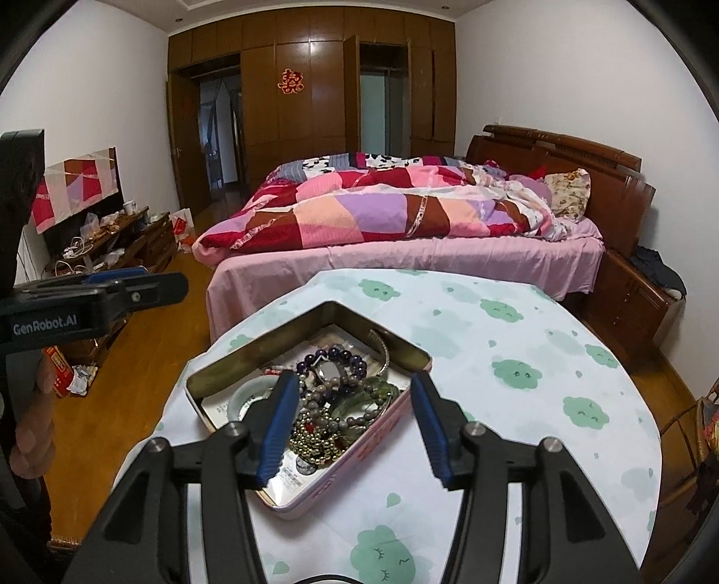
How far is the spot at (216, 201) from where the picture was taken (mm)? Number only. 3656
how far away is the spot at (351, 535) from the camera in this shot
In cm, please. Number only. 15.6
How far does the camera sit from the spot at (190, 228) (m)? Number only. 2.545
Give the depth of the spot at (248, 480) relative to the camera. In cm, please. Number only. 6.1
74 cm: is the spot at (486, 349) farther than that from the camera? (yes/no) no
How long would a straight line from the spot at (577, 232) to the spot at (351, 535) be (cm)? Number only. 166.2
